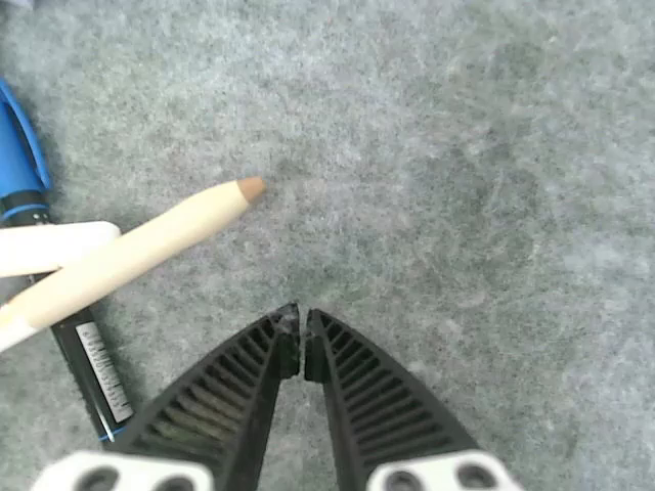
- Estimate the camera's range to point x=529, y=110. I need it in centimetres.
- 14.4 centimetres
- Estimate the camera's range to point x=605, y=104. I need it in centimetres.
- 14.5 centimetres
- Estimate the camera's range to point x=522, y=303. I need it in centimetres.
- 13.8 centimetres
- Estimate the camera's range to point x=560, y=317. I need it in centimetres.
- 13.8 centimetres
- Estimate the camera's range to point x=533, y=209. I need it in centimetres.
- 14.1 centimetres
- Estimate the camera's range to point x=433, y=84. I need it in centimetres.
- 14.4 centimetres
